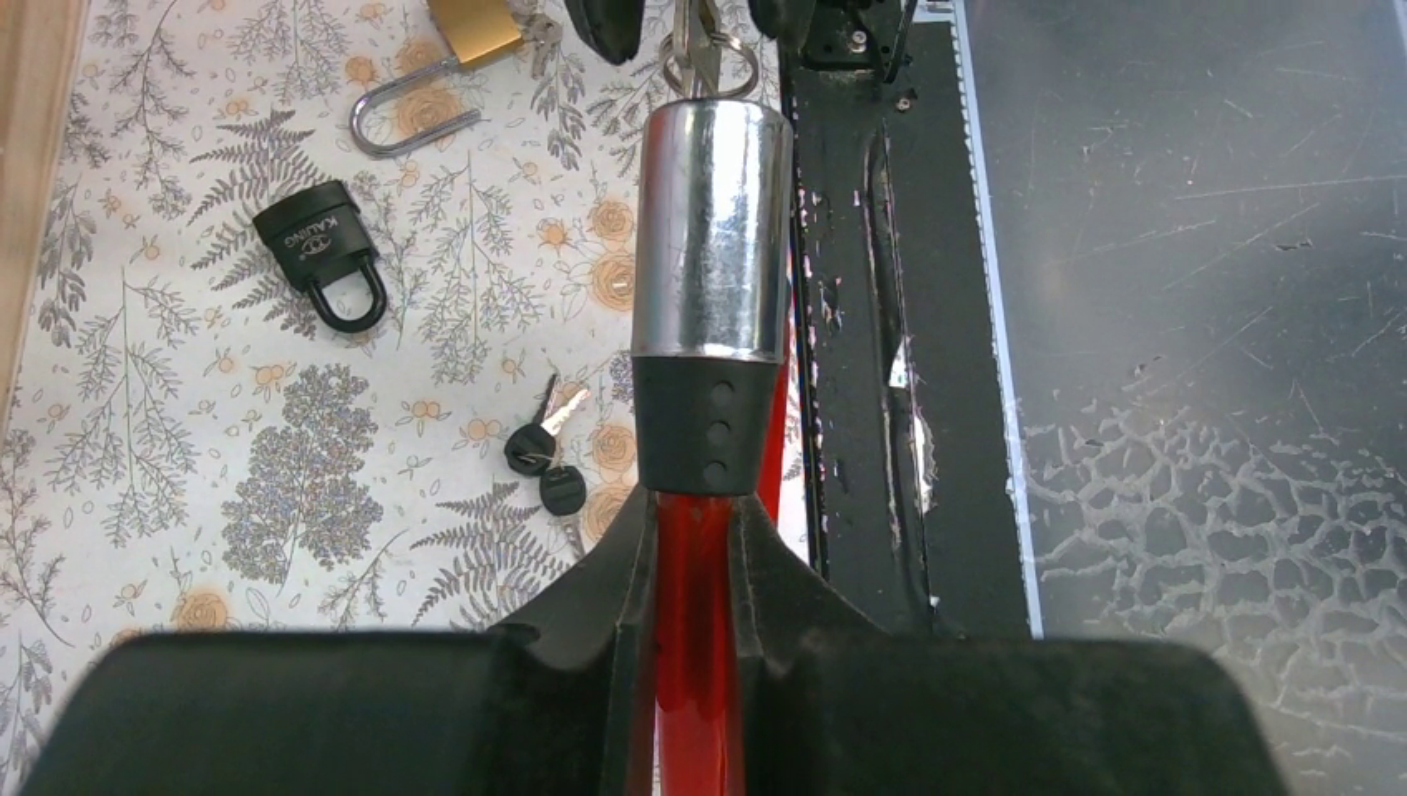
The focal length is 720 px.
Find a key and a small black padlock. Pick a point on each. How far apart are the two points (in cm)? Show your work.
Key: pixel (530, 448), depth ~ 41.4 cm
Small black padlock: pixel (309, 228), depth ~ 41.7 cm
Offset in the image plane ~ 18.5 cm
Depth offset = 41.7 - 41.4 = 0.3 cm
Distance = sqrt(offset in the image plane**2 + depth offset**2) = sqrt(18.5**2 + 0.3**2) = 18.5 cm
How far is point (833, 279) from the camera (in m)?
0.46
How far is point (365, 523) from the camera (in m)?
0.41
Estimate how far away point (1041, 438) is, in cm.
44.6
